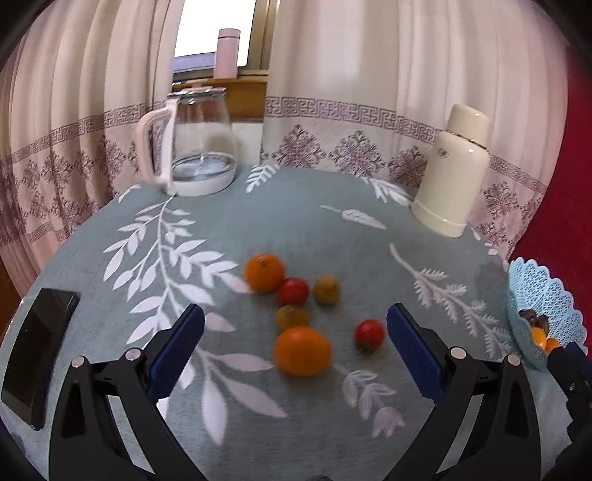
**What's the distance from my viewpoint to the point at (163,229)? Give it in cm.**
27.6cm

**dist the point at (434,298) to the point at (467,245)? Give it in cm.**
20.3cm

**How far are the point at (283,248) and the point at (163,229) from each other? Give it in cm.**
16.7cm

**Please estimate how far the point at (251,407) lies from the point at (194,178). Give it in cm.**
35.3cm

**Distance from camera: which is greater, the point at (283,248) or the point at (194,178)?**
the point at (194,178)

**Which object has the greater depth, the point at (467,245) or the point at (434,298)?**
the point at (467,245)

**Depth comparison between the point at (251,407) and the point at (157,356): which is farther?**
the point at (251,407)

